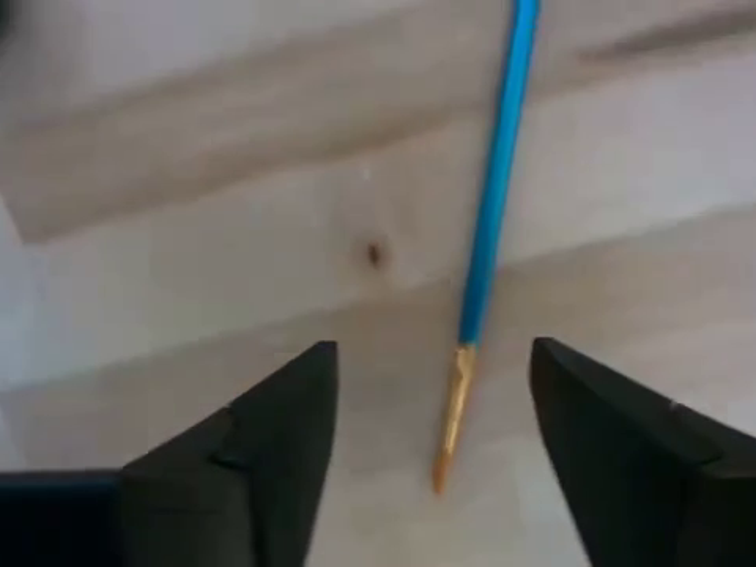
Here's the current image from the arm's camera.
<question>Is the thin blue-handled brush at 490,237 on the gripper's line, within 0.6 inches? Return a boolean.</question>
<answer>False</answer>
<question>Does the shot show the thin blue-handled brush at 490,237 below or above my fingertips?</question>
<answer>In the shot, the thin blue-handled brush at 490,237 is above the fingertips.</answer>
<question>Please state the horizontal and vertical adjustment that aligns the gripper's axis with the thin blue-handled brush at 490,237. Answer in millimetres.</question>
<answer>Shift 11 millimetres right and 24 millimetres up.</answer>
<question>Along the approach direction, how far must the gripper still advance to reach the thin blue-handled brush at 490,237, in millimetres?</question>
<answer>Roughly 16 millimetres ahead of the tips.</answer>
